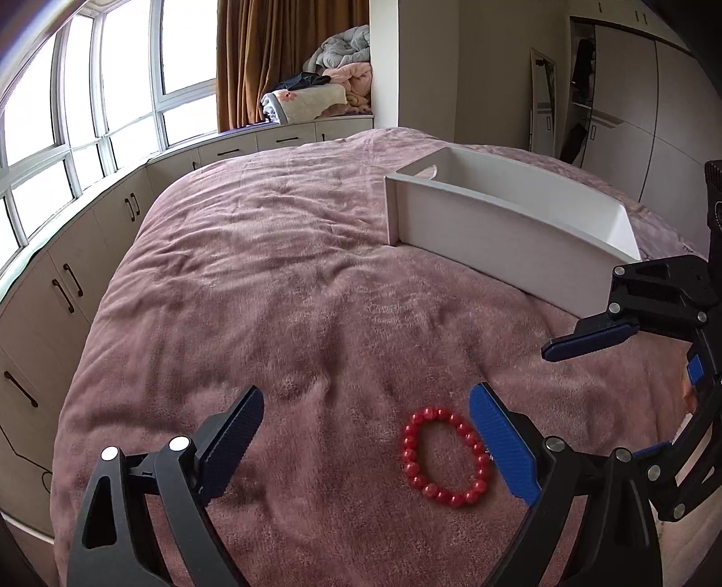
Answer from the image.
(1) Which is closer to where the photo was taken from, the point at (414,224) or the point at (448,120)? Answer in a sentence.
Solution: Comparing the point at (414,224) and the point at (448,120), the smaller distance from the camera belongs to the point at (414,224).
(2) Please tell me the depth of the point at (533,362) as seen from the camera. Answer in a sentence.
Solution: The depth at the point at (533,362) is 0.210 metres.
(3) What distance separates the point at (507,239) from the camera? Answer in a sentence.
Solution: The distance from the camera to the point at (507,239) is 0.250 metres.
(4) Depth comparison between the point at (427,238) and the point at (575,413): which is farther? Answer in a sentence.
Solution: In terms of distance to the camera, between the point at (427,238) and the point at (575,413) the larger belongs to the point at (427,238).
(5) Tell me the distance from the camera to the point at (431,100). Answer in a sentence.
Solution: From the look of it, the point at (431,100) is 1.171 metres from the camera.
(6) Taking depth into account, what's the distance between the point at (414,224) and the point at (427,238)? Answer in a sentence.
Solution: The actual distance between the point at (414,224) and the point at (427,238) is close to 0.023 metres.
